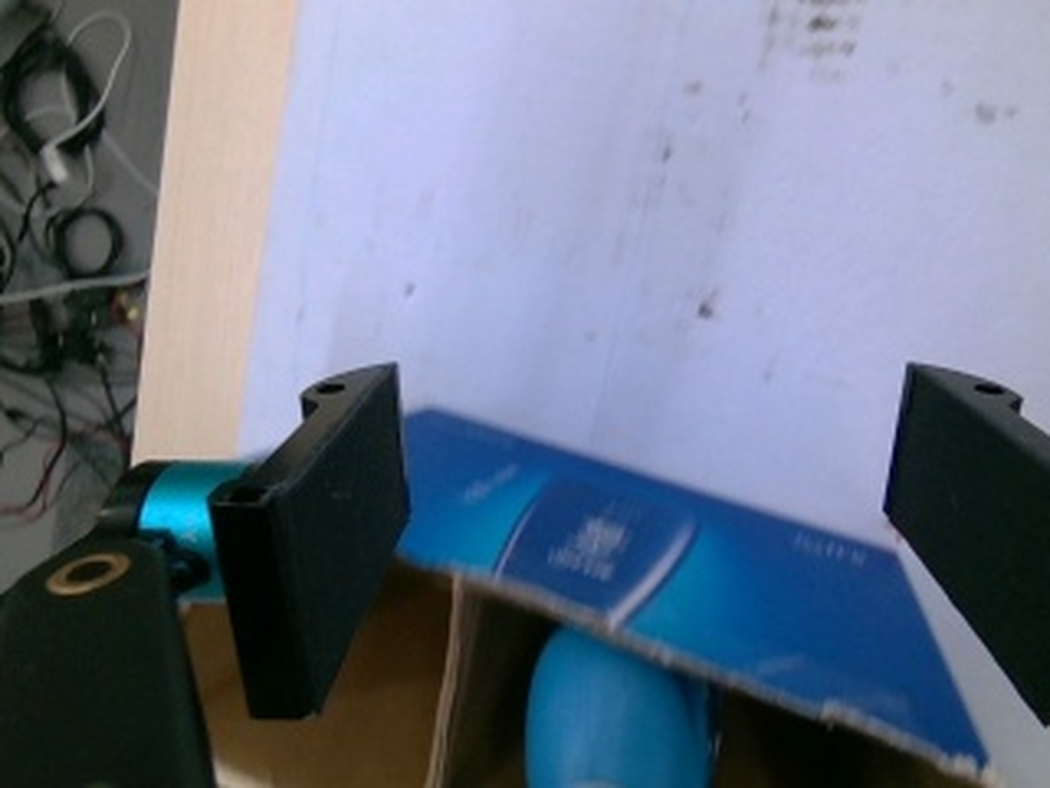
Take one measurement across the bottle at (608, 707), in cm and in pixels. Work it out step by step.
Physical size ≈ 5.9 cm
Endpoints: (529, 707), (716, 707)
Size in pixels = 716 − 529 = 187 px
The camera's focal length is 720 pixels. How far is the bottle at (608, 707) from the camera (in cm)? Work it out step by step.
Depth = focal length × physical size / size in pixels = 720 × 5.9 / 187 = 22.7 cm
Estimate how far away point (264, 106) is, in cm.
40.5
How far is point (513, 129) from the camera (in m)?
0.351
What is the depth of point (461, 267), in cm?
36.8
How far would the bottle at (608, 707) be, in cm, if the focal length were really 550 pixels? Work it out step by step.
Depth = focal length × physical size / size in pixels = 550 × 5.9 / 187 = 17.4 cm
